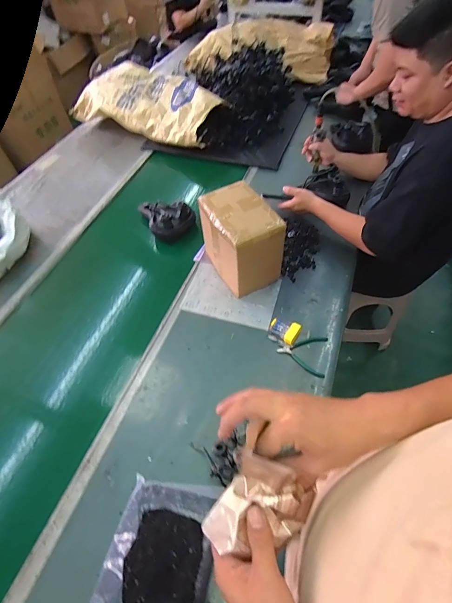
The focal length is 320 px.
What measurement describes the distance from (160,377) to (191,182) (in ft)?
3.457

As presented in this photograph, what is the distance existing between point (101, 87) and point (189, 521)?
6.123ft

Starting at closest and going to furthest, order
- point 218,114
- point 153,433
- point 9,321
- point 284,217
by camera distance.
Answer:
point 153,433 < point 9,321 < point 284,217 < point 218,114

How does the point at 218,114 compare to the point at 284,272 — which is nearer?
the point at 284,272

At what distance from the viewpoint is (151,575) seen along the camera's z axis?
0.644m

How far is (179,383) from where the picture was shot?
0.900 metres

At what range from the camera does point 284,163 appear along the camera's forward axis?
1438 mm

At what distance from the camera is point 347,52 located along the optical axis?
6.439 feet

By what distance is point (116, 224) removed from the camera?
4.455 ft

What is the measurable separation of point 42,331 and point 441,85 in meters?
1.361

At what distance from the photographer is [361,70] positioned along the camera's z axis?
63.22 inches

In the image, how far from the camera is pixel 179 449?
80.4 cm

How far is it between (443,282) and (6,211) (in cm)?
215.0

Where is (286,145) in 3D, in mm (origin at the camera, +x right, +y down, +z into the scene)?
(289, -747, 1552)

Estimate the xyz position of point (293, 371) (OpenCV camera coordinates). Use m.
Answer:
(0.190, 0.196, 0.908)

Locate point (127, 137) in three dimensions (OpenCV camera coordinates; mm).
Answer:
(-530, -880, 1742)

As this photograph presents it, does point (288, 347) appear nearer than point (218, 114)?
Yes

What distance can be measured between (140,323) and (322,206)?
0.745m

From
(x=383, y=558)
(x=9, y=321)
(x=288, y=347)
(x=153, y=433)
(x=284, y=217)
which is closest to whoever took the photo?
(x=383, y=558)

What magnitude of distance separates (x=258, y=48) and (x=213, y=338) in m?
1.641

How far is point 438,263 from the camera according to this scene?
3.560 ft

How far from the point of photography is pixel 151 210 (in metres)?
1.245
